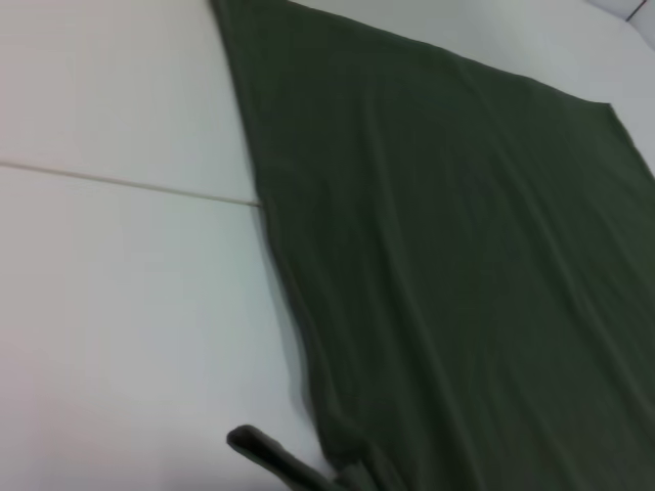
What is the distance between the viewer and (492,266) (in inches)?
17.57

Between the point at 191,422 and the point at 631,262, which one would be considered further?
the point at 631,262

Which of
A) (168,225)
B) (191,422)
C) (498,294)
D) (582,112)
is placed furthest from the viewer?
(582,112)

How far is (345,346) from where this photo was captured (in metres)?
0.34

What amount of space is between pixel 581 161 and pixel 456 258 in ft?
0.87

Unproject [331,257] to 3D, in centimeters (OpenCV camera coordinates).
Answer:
(0.6, 0.5, 37.9)

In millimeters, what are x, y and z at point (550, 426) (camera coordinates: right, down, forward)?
(137, 106, 376)

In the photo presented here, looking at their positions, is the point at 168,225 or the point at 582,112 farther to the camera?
the point at 582,112

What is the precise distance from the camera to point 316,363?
1.058 feet

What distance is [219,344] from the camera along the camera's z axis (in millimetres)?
308

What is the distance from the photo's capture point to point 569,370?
41.6 centimetres

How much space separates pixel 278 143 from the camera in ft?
1.39

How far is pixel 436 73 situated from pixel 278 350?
1.234ft

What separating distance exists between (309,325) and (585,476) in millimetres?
185

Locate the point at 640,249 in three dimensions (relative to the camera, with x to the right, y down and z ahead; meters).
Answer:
(0.288, 0.000, 0.568)

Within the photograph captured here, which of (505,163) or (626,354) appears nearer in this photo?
(626,354)

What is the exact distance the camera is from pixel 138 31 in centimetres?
42.9

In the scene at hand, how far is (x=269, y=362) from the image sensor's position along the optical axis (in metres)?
0.31

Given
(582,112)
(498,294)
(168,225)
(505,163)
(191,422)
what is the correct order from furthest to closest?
(582,112)
(505,163)
(498,294)
(168,225)
(191,422)

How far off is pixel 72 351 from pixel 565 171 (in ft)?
1.57

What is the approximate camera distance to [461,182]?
0.49 metres

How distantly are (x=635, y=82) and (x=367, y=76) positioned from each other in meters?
0.52

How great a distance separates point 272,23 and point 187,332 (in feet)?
1.03
